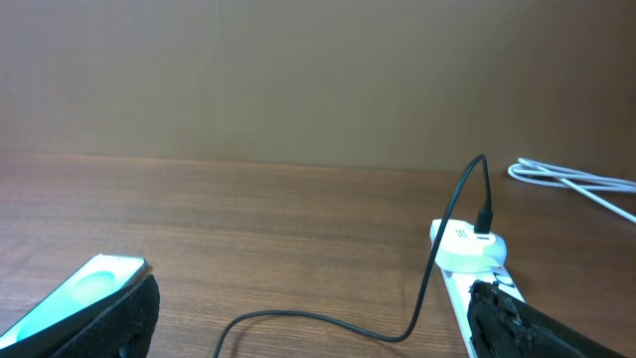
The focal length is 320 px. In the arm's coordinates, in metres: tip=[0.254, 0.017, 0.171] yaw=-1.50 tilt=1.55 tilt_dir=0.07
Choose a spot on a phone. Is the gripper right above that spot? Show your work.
Phone: pixel (80, 288)
Spot straight below the gripper: below the picture
Gap right in the picture ≈ -0.240 m
Gap up in the picture ≈ 0.173 m
Picture right, in the arm's axes = (cos(yaw), sin(yaw)) = (cos(-1.50), sin(-1.50)) = (0.071, -0.997)
Picture up, in the arm's axes = (-sin(yaw), cos(yaw)) = (0.997, 0.071)
Move = gap right · picture right + gap up · picture up = -0.240 · (0.071, -0.997) + 0.173 · (0.997, 0.071) = (0.155, 0.252) m
New position = tip + move = (0.254, 0.017) + (0.155, 0.252) = (0.409, 0.269) m
Length of the move = √(0.155² + 0.252²) = 0.296 m
Lined up (within 0.02 m)? 0.296 ≥ 0.02, so no
